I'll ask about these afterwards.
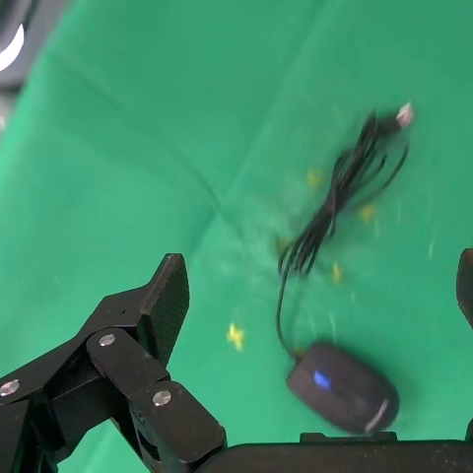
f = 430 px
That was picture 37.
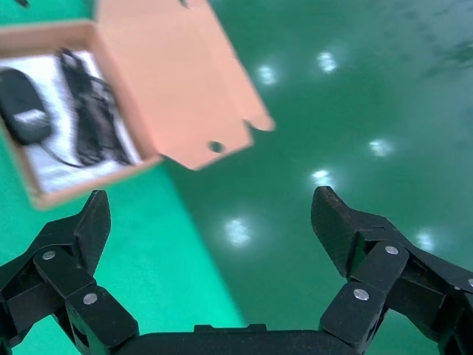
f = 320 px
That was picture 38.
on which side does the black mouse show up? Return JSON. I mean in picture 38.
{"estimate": "left"}
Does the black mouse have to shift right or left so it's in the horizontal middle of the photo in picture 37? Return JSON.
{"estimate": "left"}
